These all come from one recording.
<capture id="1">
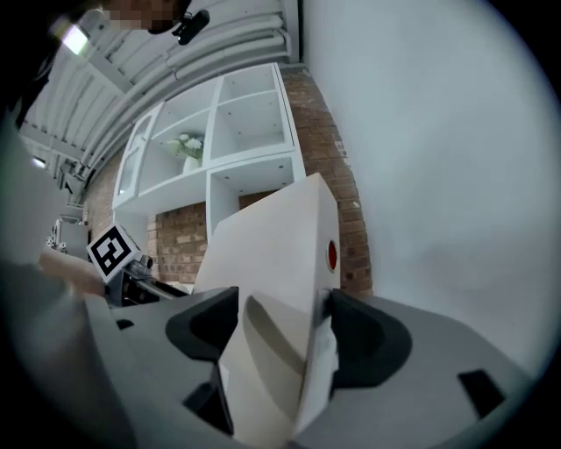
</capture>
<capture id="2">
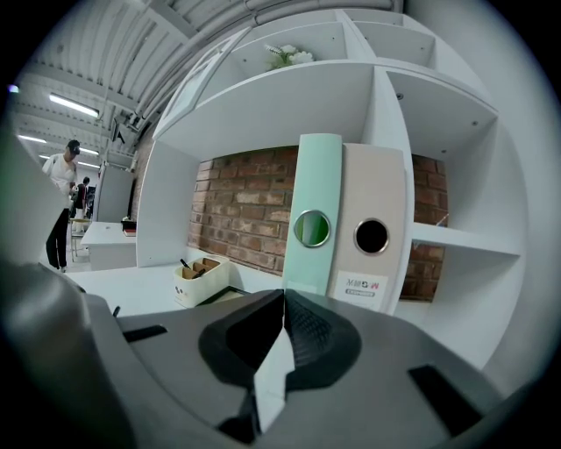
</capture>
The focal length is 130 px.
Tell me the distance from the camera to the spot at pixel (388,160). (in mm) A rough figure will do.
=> Maybe 90 millimetres.
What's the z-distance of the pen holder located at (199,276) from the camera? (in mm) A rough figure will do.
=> It's 284 millimetres away.
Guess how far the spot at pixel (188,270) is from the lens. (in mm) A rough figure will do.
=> 310 millimetres from the camera.
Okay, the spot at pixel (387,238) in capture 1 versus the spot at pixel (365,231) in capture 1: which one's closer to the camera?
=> The spot at pixel (387,238) in capture 1 is in front.
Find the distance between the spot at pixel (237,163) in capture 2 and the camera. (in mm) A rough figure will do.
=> 556 millimetres from the camera.
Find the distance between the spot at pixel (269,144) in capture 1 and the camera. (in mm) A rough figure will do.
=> Close to 620 millimetres.
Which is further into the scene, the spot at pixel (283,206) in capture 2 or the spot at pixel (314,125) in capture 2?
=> the spot at pixel (283,206) in capture 2
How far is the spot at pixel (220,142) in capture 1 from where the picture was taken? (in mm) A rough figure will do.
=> Close to 437 millimetres.
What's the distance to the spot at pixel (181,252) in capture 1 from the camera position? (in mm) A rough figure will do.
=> Its depth is about 673 millimetres.
